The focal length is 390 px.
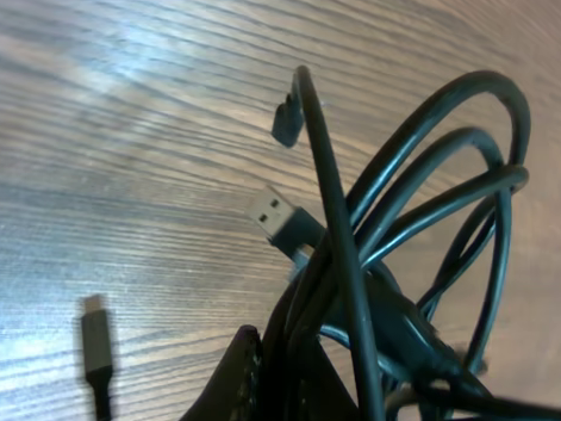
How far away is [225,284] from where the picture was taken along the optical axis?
0.940 ft

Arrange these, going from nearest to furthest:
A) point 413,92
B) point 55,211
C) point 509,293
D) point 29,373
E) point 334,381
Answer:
1. point 334,381
2. point 55,211
3. point 29,373
4. point 413,92
5. point 509,293

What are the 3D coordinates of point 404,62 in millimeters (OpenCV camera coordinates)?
(97, -116, 303)

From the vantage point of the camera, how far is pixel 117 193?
0.759 ft

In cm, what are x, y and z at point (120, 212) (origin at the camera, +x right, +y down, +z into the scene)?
(-9.7, 0.1, 23.6)

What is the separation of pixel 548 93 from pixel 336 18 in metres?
0.284

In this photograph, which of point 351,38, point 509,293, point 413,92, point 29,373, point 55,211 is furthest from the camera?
point 509,293

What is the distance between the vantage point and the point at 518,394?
60.2 cm

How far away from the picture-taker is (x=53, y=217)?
0.718 feet

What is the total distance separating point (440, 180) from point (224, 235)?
0.706ft

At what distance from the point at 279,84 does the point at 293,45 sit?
2.6 cm

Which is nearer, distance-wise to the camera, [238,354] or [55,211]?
[238,354]

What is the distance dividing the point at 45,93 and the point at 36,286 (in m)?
0.110

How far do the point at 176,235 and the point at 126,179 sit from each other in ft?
0.161

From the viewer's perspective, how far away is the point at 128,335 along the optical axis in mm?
262

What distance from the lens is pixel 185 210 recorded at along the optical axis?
254mm

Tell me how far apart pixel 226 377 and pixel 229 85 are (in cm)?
20.7

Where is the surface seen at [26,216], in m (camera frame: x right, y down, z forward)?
(-0.139, 0.003, 0.212)

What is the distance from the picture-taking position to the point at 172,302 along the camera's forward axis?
270 mm

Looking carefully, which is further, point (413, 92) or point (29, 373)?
point (413, 92)

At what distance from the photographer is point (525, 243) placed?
47.5cm

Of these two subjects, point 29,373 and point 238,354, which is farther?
point 29,373

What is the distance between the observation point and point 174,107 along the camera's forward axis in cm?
23.2
